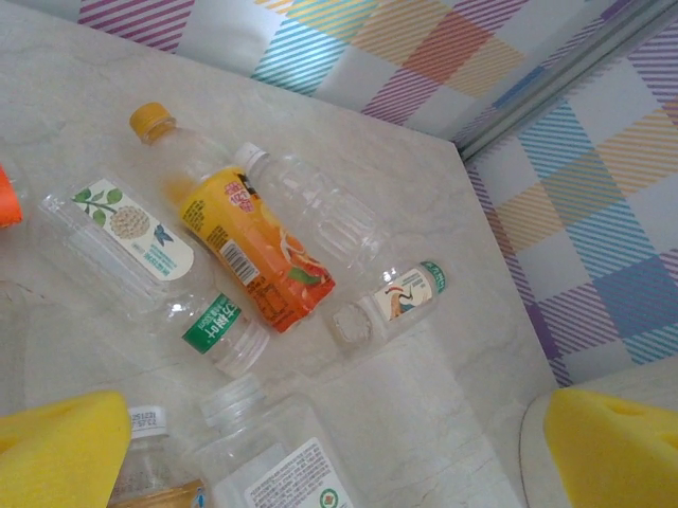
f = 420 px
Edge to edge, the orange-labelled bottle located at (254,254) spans 6 cm.
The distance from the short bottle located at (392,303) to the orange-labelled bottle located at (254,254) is 13 cm.
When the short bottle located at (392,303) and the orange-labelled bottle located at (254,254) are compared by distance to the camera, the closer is the orange-labelled bottle.
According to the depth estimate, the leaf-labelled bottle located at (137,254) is 25 cm from the camera.
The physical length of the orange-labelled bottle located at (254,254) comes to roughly 20 cm.
